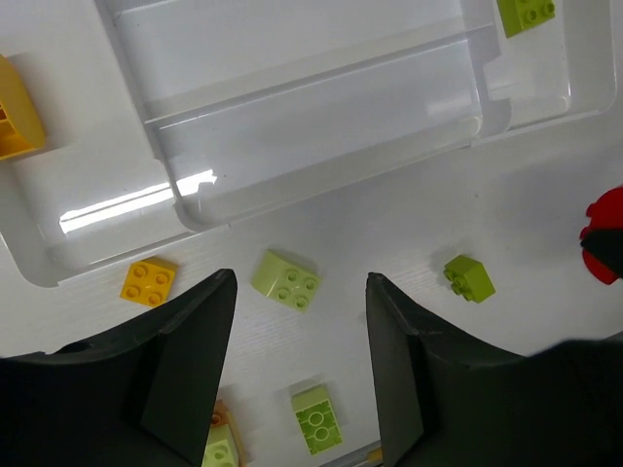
On a centred gripper, which side is a bumper pad against the small translucent yellow-orange studded brick at x=150, y=277 least needed, right or left?
Right

If the light green lego brick at x=312, y=408 and the small translucent yellow-orange studded brick at x=150, y=277 were both pushed leftward across the camera's view, which of the light green lego brick at x=312, y=408 or the small translucent yellow-orange studded brick at x=150, y=277 would be in the lead?
The small translucent yellow-orange studded brick

Trimming the image from the top edge downward, which of the light green lego brick at x=312, y=408 or the small translucent yellow-orange studded brick at x=150, y=277 stays visible longer?
The light green lego brick

